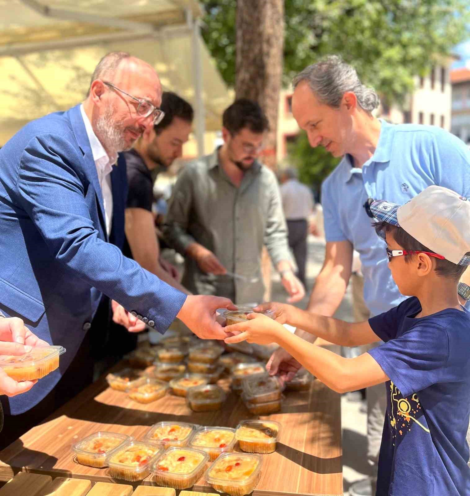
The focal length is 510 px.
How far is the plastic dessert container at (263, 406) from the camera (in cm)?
216.8
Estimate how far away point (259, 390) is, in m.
2.26
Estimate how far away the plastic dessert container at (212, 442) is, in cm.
189.2
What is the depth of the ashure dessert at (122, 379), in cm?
248.6
